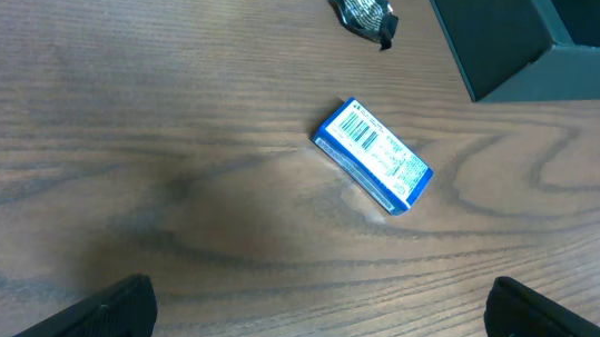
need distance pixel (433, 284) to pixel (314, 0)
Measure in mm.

236 millimeters

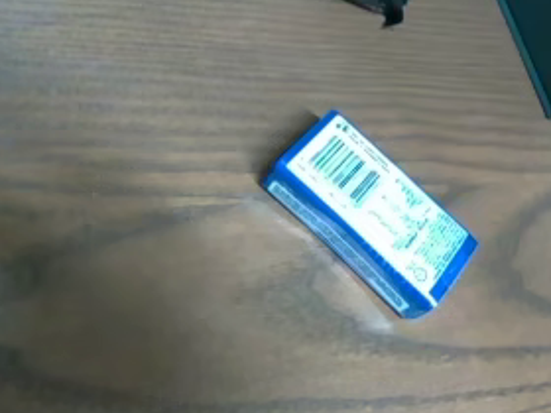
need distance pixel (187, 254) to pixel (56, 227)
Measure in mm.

45 millimeters

